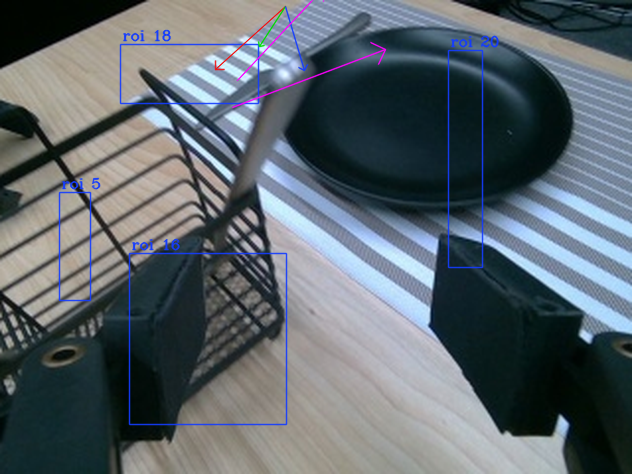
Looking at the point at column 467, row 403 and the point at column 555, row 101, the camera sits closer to the point at column 467, row 403.
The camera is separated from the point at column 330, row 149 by 0.326 meters.
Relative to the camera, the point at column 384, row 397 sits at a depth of 0.228 meters.
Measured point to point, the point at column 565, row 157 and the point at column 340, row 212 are 0.171 meters apart.
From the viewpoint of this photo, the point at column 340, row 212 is 0.303 meters away.
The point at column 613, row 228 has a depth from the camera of 0.287 meters.
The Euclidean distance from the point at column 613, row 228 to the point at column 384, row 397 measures 0.188 meters.
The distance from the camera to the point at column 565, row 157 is 0.326 meters.
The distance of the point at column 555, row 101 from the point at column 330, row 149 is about 0.168 meters.
